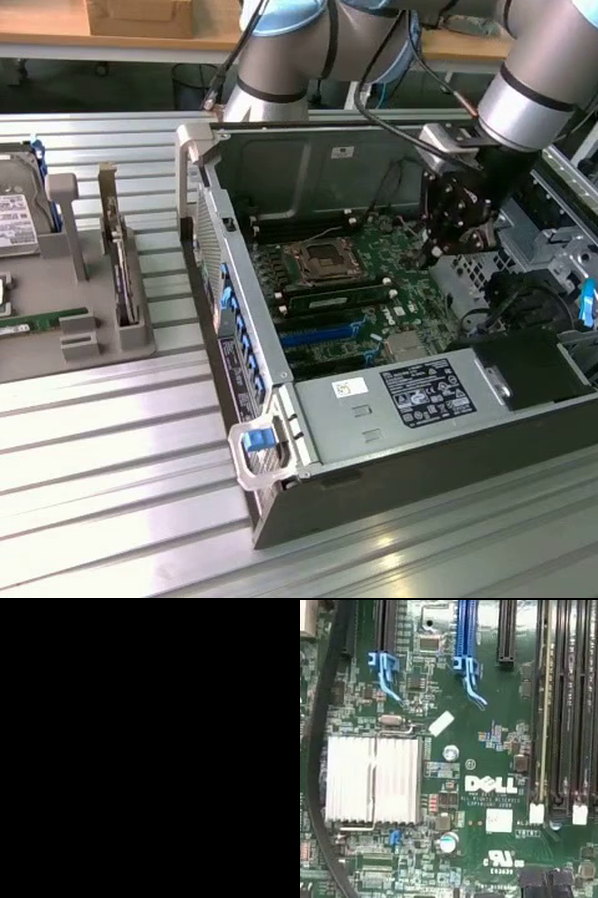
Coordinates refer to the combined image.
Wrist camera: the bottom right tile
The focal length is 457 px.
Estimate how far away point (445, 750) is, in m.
0.23
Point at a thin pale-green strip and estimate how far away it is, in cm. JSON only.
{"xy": [545, 670], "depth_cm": 23.0}
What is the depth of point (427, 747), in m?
0.23
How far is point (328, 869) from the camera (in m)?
0.22
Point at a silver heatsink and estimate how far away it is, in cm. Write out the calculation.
Pixel: (374, 780)
Endpoints: (327, 777), (421, 781)
Span in pixels = sqrt((421 - 327)^2 + (781 - 777)^2) = 94 px
Actual span ≈ 4.6 cm
Depth = focal length * actual span / span in pixels = 457 * 4.6 / 94 = 22.4 cm
